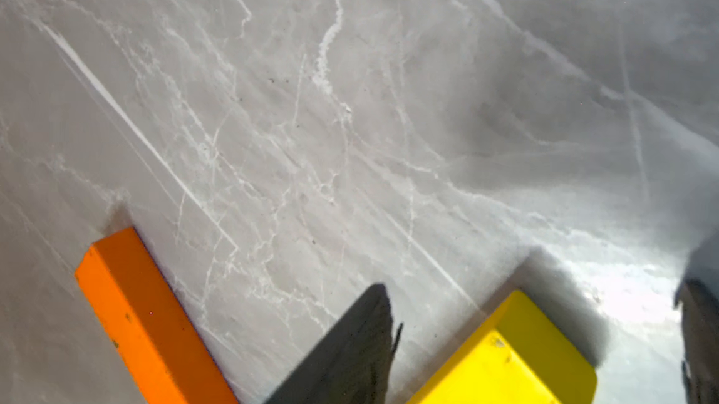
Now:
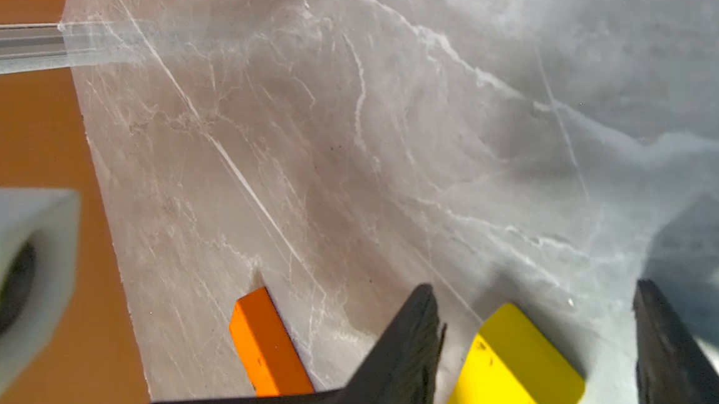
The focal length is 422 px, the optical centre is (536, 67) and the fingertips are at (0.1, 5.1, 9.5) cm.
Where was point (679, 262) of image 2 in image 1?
out of view
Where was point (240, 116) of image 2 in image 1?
[106, 9]
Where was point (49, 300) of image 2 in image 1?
out of view
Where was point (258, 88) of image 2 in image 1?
out of view
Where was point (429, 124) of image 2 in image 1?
[440, 82]
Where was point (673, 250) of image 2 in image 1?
out of view
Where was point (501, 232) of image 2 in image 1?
[521, 217]
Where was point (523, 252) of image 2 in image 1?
[546, 240]
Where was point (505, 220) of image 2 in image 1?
[528, 205]
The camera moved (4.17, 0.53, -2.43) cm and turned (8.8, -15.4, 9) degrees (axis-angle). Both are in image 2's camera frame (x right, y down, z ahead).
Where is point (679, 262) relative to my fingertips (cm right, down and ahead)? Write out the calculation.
In image 1: out of view, so can't triangulate
Estimated depth ≈ 9.4 cm
Right of the camera ≈ 3.2 cm
Down from the camera ≈ 4.1 cm
Offset = (right, down, depth) − fingertips = (3.2, 4.1, 9.4) − (0.1, 5.1, 9.5) = (3.1, -1.0, -0.1) cm
Is that point where the fingertips would close? maybe
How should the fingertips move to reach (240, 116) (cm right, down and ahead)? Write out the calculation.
In image 1: (106, 9)
Lens distortion: small
Corrected for the turn = (106, 9) rotated by (-8.8, 15.4, -9) degrees = (292, 126)
Disparity in x = 292 − 240 = 52 px
Pixels from centre = 292 − 536 = -244 px
Depth = (focal length × move right − pixels from centre × move ahead) / disparity = (422 × 4.17 − (-244) × (-2.43)) / 52 = (1759.74 − 592.92) / 52 = 1166.82 / 52 = 22.4 cm
Right of the camera ≈ -15.7 cm
Down from the camera ≈ 2.4 cm
Offset = (right, down, depth) − fingertips = (-15.7, 2.4, 22.4) − (0.1, 5.1, 9.5) = (-15.8, -2.7, 12.9) cm
Is that point where the fingertips would close? no
